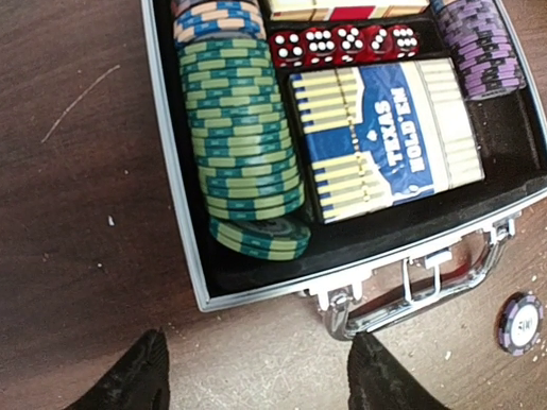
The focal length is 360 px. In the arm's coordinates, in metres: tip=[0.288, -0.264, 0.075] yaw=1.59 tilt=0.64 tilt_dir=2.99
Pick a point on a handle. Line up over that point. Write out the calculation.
Handle: pixel (343, 327)
Where the gripper would land: (239, 308)
Error right in the picture ≈ 0.045 m
Error up in the picture ≈ -0.007 m
Picture right, in the arm's axes = (cos(yaw), sin(yaw)) = (cos(1.59), sin(1.59)) = (-0.019, 1.000)
Picture up, in the arm's axes = (-sin(yaw), cos(yaw)) = (-1.000, -0.019)
Move = error right * picture right + error up * picture up = 0.045 * (-0.019, 1.000) + (-0.007) * (-1.000, -0.019) = (0.006, 0.045) m
New position = tip + move = (0.288, -0.264) + (0.006, 0.045) = (0.294, -0.219) m
Length of the move = sqrt(0.006^2 + 0.045^2) = 0.045 m
Lined up before moving (within 0.02 m)? 0.045 >= 0.02, so no
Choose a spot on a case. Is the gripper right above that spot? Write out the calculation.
Case: pixel (345, 253)
Where the gripper would land: (239, 308)
Error right in the picture ≈ 0.037 m
Error up in the picture ≈ 0.027 m
Picture right, in the arm's axes = (cos(yaw), sin(yaw)) = (cos(1.59), sin(1.59)) = (-0.019, 1.000)
Picture up, in the arm's axes = (-sin(yaw), cos(yaw)) = (-1.000, -0.019)
Move = error right * picture right + error up * picture up = 0.037 * (-0.019, 1.000) + 0.027 * (-1.000, -0.019) = (-0.028, 0.036) m
New position = tip + move = (0.288, -0.264) + (-0.028, 0.036) = (0.260, -0.228) m
Length of the move = sqrt((-0.028)^2 + 0.036^2) = 0.046 m
Lined up (within 0.02 m)? 0.046 >= 0.02, so no
